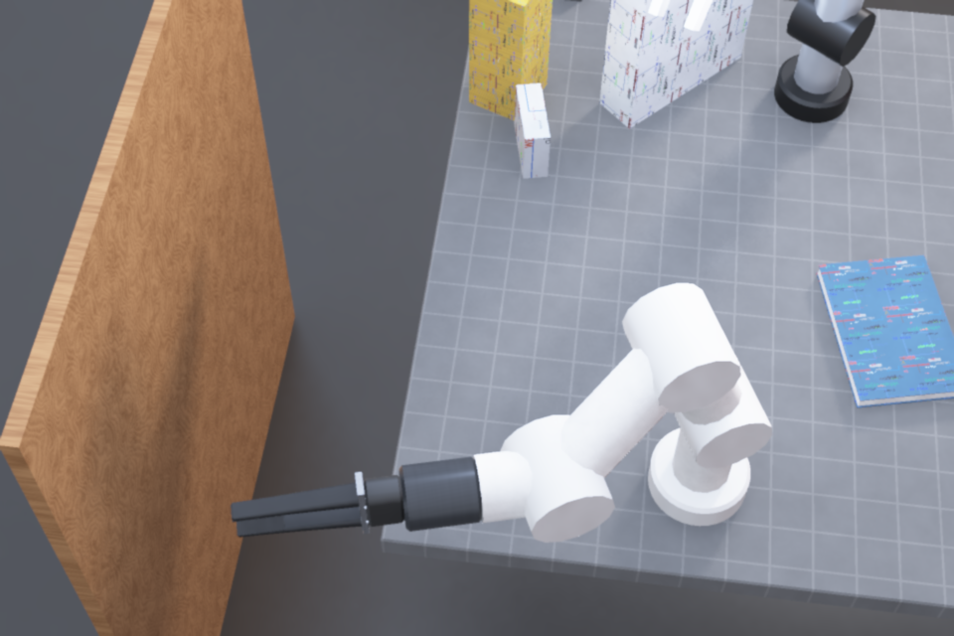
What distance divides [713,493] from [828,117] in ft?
1.826

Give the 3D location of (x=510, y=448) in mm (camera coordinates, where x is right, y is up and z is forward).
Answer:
(29, -115, 1299)

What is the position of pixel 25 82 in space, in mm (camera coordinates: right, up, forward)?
(-924, 481, 3034)

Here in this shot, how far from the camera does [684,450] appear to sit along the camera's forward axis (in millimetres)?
1443

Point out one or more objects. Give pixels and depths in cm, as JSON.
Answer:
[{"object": "box", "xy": [532, 130], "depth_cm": 170.3}]

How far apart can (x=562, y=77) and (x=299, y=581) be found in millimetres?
1008

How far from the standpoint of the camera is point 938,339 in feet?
5.291

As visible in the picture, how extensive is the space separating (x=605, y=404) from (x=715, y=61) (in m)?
0.705

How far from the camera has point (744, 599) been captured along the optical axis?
7.892ft

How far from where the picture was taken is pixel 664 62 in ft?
5.726

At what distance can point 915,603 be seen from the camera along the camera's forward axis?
1458 millimetres

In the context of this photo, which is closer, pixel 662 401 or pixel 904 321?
pixel 662 401

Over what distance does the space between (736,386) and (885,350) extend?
12.71 inches

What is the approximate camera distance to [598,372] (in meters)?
1.604

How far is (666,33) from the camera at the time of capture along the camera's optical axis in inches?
67.03

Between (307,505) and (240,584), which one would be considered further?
(240,584)

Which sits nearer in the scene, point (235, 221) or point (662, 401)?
point (662, 401)

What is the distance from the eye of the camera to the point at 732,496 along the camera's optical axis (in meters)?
1.481
